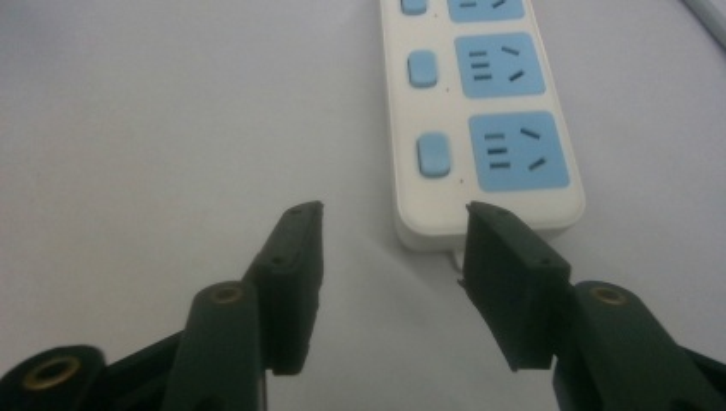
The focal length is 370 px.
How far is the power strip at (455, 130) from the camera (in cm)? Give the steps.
Actual size ≈ 7.1 cm
Edge pixels: (390, 135), (566, 123)
Size in the image = √((566 - 390)² + (135 - 123)²) = 176 px
Distance = focal length · actual size / size in the image = 370 · 7.1 / 176 = 14.9 cm
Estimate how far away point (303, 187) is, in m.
0.177
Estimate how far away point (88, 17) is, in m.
0.224
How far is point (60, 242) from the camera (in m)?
0.172
